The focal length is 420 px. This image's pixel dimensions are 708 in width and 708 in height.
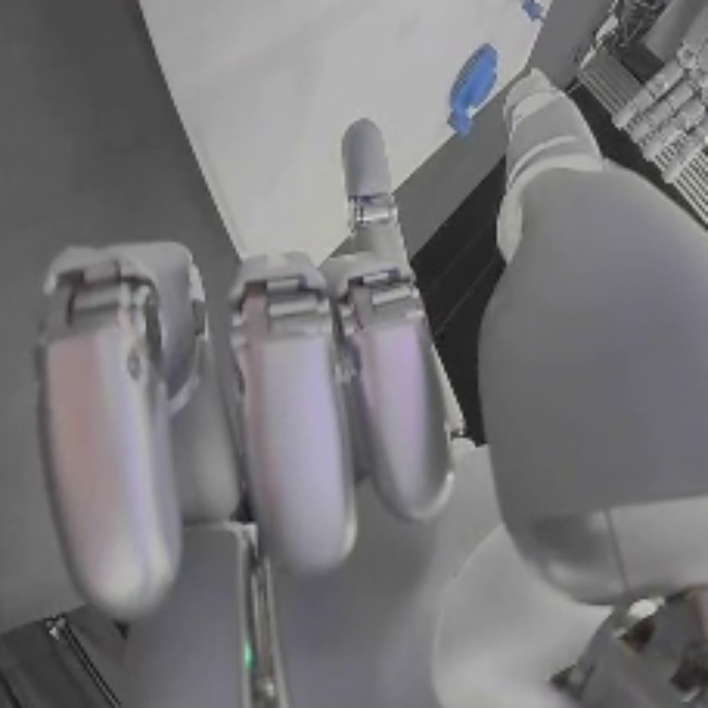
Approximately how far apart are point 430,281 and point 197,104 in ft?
3.32

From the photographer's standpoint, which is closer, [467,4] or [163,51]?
[163,51]

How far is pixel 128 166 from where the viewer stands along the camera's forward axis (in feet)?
0.55

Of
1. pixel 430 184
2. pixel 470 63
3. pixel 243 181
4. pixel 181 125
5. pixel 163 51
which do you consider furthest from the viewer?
pixel 430 184

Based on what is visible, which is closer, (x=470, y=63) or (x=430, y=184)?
(x=470, y=63)

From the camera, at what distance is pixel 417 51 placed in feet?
0.81

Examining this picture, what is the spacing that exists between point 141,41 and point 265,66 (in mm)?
59

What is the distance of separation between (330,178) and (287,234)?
4.4 cm

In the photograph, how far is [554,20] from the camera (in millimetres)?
406

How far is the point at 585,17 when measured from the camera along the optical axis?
506mm

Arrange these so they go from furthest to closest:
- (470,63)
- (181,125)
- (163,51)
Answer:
(470,63) > (181,125) > (163,51)

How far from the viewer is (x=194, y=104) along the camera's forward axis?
15.9 centimetres

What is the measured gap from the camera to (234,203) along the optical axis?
227mm

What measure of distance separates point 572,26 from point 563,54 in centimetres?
6.6

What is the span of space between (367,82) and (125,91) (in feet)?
0.48

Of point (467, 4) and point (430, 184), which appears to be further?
point (430, 184)

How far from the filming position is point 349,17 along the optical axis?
18.1cm

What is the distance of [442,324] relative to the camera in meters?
1.14

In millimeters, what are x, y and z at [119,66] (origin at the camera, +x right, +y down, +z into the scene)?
(-92, -75, 131)

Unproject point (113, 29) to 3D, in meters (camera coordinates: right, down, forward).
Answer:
(-0.090, -0.080, 0.119)

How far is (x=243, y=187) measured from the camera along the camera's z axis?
22.3 centimetres

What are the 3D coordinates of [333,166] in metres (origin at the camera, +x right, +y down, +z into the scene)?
(-0.017, -0.101, 0.278)

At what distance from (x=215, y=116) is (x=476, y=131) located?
0.42 m
